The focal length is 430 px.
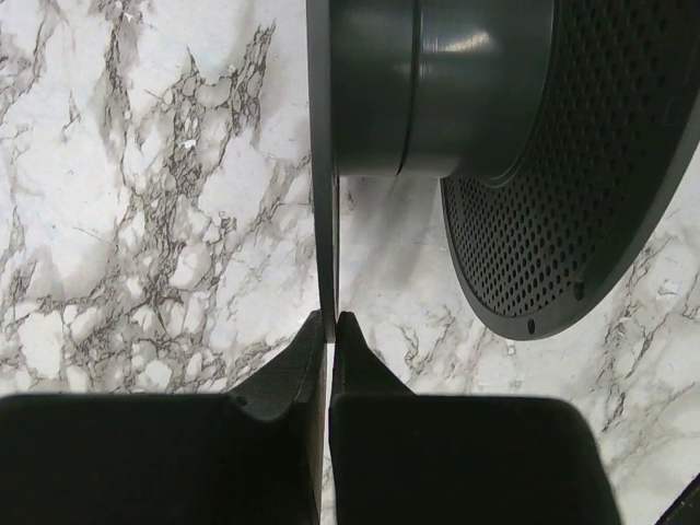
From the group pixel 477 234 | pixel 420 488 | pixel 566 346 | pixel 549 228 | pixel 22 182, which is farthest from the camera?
pixel 22 182

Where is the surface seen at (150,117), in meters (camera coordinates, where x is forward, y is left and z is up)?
(0.284, 0.136, 0.100)

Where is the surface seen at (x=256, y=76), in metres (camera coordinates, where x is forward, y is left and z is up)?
(0.268, 0.061, 0.120)

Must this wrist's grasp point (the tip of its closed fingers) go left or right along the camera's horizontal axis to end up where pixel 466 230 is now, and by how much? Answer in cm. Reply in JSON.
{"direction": "right", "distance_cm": 5.5}

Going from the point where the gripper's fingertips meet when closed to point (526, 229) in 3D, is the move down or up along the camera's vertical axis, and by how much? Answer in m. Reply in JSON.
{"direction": "up", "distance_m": 0.031}

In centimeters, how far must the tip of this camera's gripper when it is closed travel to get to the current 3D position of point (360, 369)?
5.7

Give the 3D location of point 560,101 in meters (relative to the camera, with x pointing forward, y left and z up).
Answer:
(0.120, -0.058, 0.047)

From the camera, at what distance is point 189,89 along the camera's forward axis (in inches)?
10.86

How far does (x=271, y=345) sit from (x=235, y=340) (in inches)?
1.07

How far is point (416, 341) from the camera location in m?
0.289

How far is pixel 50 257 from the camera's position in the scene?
31.7 centimetres

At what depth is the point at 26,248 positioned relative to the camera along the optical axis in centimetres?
31.8

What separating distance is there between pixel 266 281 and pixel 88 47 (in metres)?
0.194

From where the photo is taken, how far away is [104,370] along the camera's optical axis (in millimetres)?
331

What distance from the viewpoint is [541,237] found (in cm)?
12.7

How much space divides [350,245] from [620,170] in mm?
196

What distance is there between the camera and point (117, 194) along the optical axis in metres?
0.298

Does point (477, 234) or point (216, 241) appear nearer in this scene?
point (477, 234)

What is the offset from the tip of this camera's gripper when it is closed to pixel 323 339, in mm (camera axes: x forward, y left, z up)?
(-34, 1, 0)

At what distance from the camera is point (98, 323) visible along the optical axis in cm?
32.3

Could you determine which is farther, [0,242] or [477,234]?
[0,242]

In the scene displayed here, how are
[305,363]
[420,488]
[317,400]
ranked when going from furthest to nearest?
[305,363], [317,400], [420,488]

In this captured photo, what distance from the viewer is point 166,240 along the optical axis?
0.985 ft

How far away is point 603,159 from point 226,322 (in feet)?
0.861

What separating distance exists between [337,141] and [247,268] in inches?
6.81

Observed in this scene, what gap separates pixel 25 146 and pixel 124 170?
3.04 inches

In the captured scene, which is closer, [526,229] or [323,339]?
[323,339]
